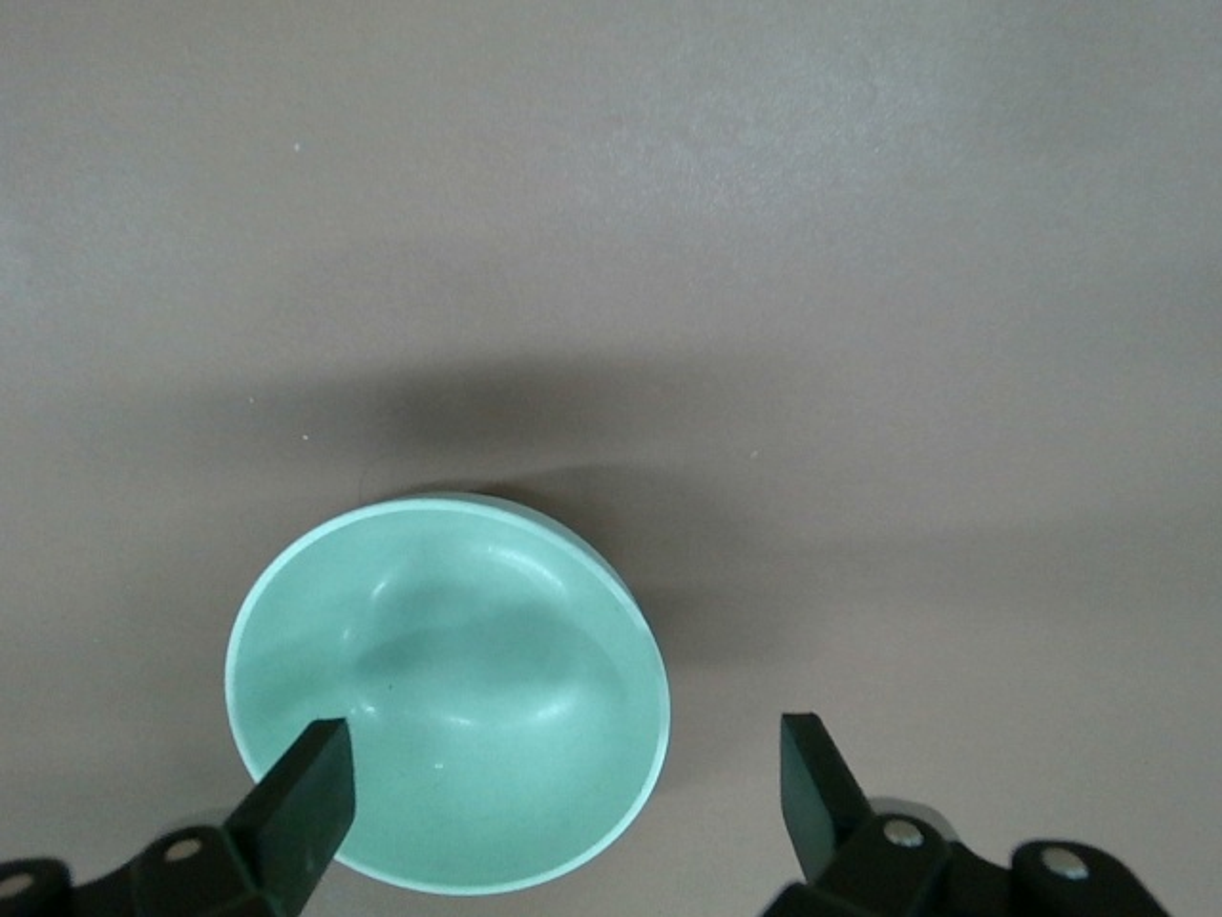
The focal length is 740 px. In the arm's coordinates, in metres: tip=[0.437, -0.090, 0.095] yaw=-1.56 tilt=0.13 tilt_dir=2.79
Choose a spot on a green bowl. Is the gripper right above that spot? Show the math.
Green bowl: pixel (449, 690)
Spot straight below the gripper: (592, 583)
Error right in the picture ≈ -0.055 m
Error up in the picture ≈ -0.048 m
Picture right, in the arm's axes = (cos(yaw), sin(yaw)) = (cos(-1.56), sin(-1.56)) = (0.011, -1.000)
Picture up, in the arm's axes = (-sin(yaw), cos(yaw)) = (1.000, 0.011)
Move = error right · picture right + error up · picture up = -0.055 · (0.011, -1.000) + (-0.048) · (1.000, 0.011) = (-0.049, 0.054) m
Goal = tip + move = (0.437, -0.090) + (-0.049, 0.054) = (0.388, -0.036) m
Length of the move = √((-0.049)² + 0.054²) = 0.073 m
Lined up (within 0.02 m)? 0.073 ≥ 0.02, so no
